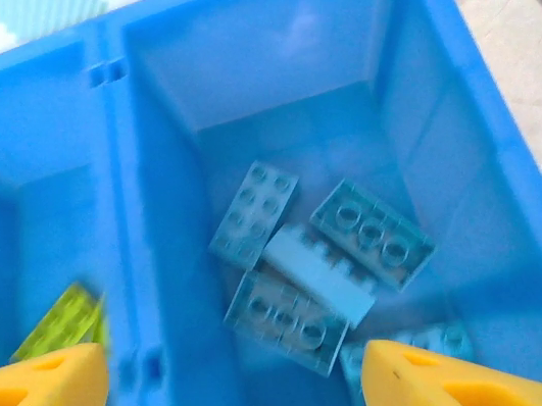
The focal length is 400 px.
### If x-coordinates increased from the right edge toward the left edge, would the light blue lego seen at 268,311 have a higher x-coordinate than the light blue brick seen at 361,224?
yes

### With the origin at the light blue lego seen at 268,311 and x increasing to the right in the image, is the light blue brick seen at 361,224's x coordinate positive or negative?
positive

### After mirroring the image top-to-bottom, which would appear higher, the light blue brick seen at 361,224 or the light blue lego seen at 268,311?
the light blue lego

